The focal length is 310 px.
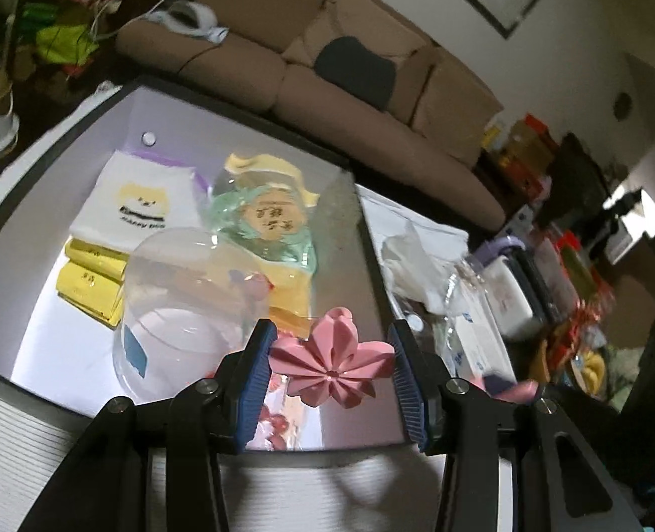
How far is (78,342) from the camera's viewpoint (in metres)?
0.179

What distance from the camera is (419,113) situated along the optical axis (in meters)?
1.390

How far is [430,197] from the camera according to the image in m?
1.196

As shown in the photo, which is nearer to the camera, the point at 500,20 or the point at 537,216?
the point at 500,20

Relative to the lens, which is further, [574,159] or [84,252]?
[574,159]

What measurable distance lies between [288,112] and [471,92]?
1138 millimetres

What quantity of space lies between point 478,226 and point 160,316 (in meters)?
1.481

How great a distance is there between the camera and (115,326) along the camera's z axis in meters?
0.200

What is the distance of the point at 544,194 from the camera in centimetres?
193.9

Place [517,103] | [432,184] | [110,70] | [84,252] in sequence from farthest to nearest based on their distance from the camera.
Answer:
[517,103], [432,184], [110,70], [84,252]

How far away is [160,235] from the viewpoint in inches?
6.33

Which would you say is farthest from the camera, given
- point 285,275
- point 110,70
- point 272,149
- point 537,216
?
point 537,216

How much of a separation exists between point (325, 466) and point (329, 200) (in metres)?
0.294

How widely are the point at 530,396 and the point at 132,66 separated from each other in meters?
1.145

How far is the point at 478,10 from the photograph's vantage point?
1183mm

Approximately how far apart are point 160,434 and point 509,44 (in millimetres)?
2283

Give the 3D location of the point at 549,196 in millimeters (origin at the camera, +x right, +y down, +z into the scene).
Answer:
(1821, -541, 2008)

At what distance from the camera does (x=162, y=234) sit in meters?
0.163

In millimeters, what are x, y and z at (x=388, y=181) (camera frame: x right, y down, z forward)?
(227, -314, 1109)

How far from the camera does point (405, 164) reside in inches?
42.66

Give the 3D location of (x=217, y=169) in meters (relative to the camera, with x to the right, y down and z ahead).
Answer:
(-0.134, -0.116, 0.345)

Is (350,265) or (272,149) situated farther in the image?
(272,149)

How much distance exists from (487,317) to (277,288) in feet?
1.565
